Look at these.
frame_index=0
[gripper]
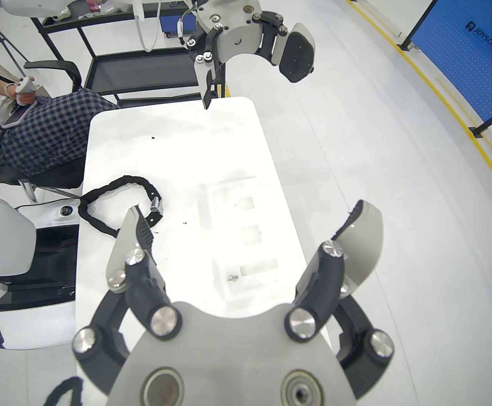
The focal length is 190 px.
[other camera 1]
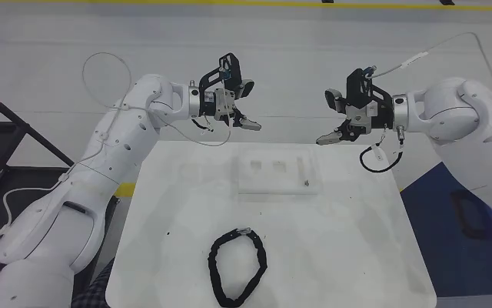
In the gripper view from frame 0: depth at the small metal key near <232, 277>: 0.440 m
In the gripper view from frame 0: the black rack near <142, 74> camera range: 0.975 m
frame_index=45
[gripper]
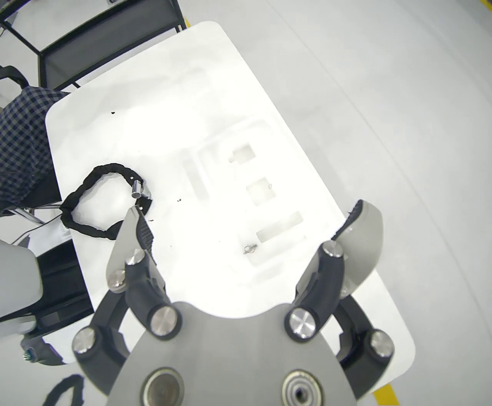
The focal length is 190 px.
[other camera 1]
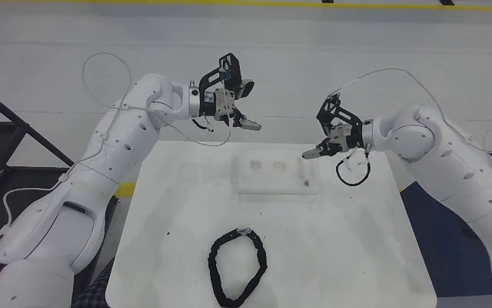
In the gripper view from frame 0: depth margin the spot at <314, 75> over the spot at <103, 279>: 1.321 m
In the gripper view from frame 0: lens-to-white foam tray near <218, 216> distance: 0.493 m
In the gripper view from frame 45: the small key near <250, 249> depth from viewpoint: 0.360 m
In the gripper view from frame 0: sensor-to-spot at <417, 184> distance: 1.356 m
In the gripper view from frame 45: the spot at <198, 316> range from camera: 0.059 m
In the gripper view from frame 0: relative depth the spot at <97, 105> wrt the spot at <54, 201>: -0.118 m
